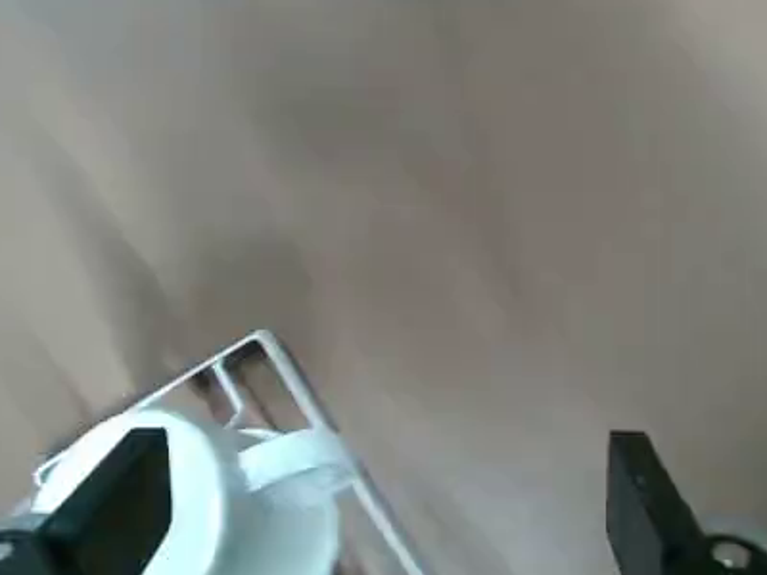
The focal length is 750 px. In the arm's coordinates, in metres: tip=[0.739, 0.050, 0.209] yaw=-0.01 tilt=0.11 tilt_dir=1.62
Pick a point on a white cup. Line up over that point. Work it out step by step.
White cup: pixel (244, 487)
Spot straight below the gripper: (425, 300)
Error right in the image ≈ -0.048 m
Error up in the image ≈ -0.031 m
Image right, in the arm's axes = (cos(yaw), sin(yaw)) = (cos(-0.01), sin(-0.01)) = (1.000, -0.010)
Image up, in the arm's axes = (-sin(yaw), cos(yaw)) = (0.010, 1.000)
Move = error right × image right + error up × image up = -0.048 × (1.000, -0.010) + (-0.031) × (0.010, 1.000) = (-0.048, -0.031) m
Goal = tip + move = (0.739, 0.050) + (-0.048, -0.031) = (0.691, 0.019) m
Distance to move = √((-0.048)² + (-0.031)²) = 0.057 m
Lined up before the move (within 0.02 m)? 0.057 ≥ 0.02, so no
